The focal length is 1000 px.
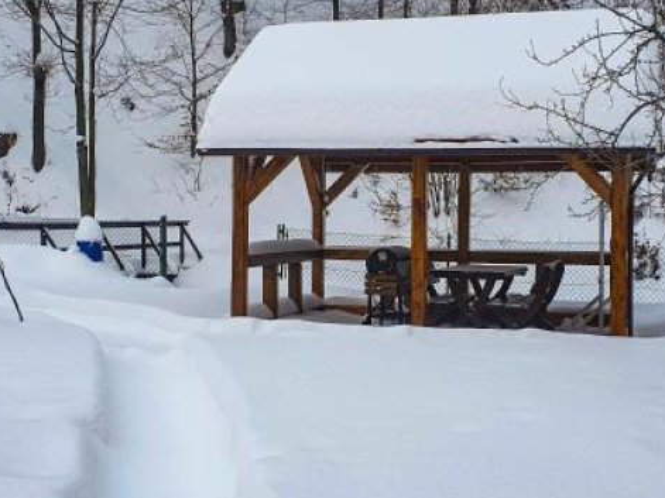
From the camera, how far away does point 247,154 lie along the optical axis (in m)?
11.4

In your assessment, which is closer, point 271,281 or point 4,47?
point 271,281

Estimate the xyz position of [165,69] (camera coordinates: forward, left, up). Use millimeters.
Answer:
(31445, 5245, 5646)

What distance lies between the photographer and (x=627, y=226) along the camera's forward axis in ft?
36.0

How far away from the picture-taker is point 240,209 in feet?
38.8

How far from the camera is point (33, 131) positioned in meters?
28.2

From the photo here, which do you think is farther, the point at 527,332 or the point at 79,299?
the point at 79,299

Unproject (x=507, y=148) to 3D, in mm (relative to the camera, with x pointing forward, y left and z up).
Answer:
(10405, -1833, 1049)

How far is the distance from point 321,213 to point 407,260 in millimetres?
2497

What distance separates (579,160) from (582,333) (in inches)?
88.3

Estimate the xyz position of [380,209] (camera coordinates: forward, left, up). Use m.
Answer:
(25.55, -1.23, 1.01)

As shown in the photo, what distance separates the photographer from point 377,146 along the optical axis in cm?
1097

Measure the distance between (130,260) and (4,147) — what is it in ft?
35.4

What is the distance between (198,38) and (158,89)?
120 inches

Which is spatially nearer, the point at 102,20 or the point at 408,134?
the point at 408,134

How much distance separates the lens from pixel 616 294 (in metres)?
10.7

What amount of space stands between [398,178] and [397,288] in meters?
16.0

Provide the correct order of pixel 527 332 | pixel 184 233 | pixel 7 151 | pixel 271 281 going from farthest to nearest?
pixel 7 151 → pixel 184 233 → pixel 271 281 → pixel 527 332

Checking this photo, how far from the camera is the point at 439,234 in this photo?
23983 mm

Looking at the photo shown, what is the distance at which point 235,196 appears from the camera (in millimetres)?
11813

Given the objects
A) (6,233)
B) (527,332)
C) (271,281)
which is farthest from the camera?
(6,233)

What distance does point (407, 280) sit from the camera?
1225 cm

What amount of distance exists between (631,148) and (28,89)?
2497 cm
